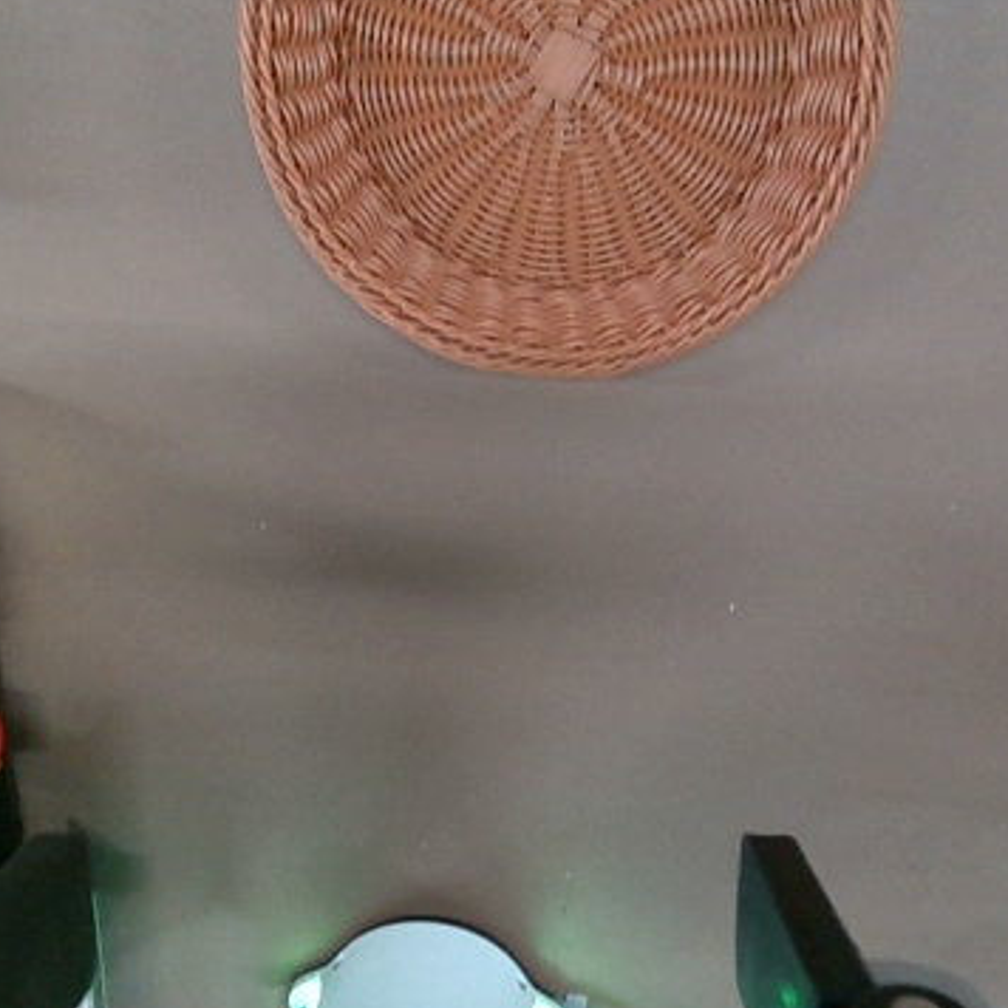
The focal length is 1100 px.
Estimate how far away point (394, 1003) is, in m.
0.66
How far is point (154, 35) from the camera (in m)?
0.55
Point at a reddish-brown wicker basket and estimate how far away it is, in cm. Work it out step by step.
Position in the image: (570, 46)
Edge pixels: (247, 90), (884, 90)
Size in pixels = 884 - 247 = 637 px
Actual size ~ 29.1 cm
Distance from the camera = focal length * actual size / size in pixels = 1100 * 29.1 / 637 = 50.3 cm
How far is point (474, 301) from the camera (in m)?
0.56
